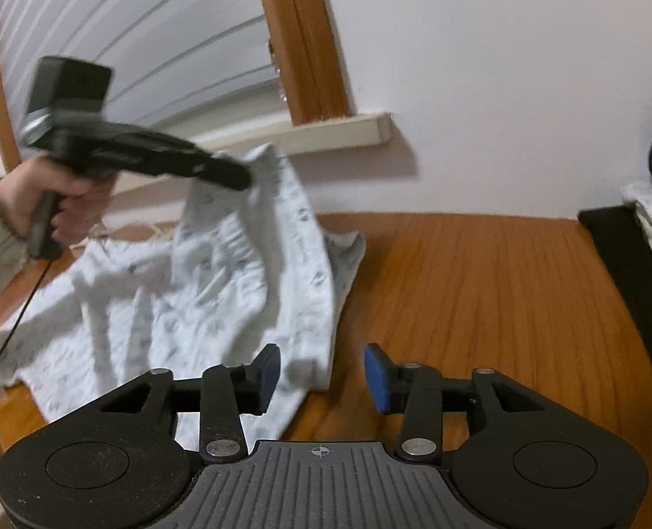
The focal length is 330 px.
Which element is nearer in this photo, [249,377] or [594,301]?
[249,377]

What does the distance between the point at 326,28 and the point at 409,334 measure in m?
0.293

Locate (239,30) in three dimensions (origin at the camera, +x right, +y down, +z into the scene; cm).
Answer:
(-12.0, -33.1, 37.2)

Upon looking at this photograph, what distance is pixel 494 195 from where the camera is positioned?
295 mm

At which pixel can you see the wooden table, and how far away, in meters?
(494, 286), 0.197 meters

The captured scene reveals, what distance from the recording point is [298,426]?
0.470ft

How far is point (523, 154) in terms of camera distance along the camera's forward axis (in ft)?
0.858

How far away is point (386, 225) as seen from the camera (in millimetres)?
307

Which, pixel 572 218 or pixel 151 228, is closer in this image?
pixel 572 218

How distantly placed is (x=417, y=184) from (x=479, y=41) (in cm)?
16.3

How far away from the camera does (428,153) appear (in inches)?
12.06

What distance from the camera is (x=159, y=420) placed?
0.199 feet

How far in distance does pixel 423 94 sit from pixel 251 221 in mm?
202

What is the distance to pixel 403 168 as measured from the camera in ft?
1.066

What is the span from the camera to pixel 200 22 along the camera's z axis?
38.3 centimetres

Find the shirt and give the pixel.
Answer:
(244, 259)

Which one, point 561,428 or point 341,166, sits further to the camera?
point 341,166

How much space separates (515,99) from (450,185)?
112mm

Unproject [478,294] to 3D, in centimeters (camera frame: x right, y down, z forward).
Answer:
(9.7, 1.9, 19.4)
